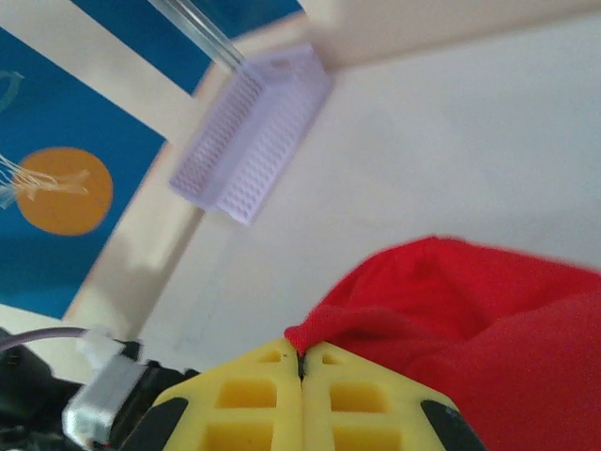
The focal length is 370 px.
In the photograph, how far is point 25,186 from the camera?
635mm

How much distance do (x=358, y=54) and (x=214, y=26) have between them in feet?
1.074

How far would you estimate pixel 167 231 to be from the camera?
811 mm

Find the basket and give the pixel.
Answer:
(254, 141)

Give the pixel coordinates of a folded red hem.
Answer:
(324,329)

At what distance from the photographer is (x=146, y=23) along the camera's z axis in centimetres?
71.4

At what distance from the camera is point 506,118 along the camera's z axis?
0.410 metres

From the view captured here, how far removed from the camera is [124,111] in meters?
0.716

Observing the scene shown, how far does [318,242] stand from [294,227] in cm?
6.3

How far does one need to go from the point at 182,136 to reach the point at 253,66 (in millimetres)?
219

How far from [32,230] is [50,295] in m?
0.127

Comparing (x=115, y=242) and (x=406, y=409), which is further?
(x=115, y=242)

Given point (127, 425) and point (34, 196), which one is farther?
point (34, 196)

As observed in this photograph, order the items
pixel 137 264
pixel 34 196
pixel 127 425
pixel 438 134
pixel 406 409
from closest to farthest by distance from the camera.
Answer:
pixel 406 409 → pixel 127 425 → pixel 438 134 → pixel 34 196 → pixel 137 264

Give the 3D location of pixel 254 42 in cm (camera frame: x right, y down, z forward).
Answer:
(-9.2, -37.5, 75.3)

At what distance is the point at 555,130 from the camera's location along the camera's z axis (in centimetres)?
36.7

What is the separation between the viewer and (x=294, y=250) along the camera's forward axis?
0.546 metres

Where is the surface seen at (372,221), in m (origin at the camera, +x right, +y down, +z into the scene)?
(0.094, -0.006, 0.472)

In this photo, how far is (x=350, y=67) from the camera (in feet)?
2.198
